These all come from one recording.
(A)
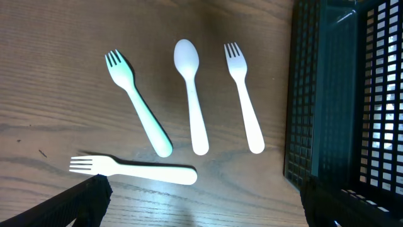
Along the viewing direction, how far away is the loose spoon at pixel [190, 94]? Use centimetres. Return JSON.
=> {"answer_cm": 28.2}
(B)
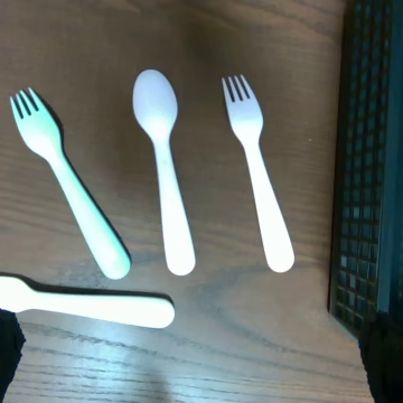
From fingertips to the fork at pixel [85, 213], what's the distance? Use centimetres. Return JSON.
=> {"answer_cm": 19.6}
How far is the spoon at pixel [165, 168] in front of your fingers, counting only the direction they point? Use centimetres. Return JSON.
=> {"answer_cm": 19.4}
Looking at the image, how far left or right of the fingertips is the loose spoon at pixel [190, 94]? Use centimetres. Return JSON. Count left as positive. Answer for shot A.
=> {"left_cm": 1.6}
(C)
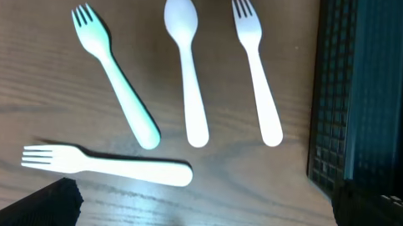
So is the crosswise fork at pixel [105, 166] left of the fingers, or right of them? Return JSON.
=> {"answer": "left"}
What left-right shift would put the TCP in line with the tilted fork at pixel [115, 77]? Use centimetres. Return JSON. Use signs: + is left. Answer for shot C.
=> {"left_cm": 8.7}
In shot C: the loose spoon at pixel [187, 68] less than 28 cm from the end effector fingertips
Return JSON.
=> {"answer": true}
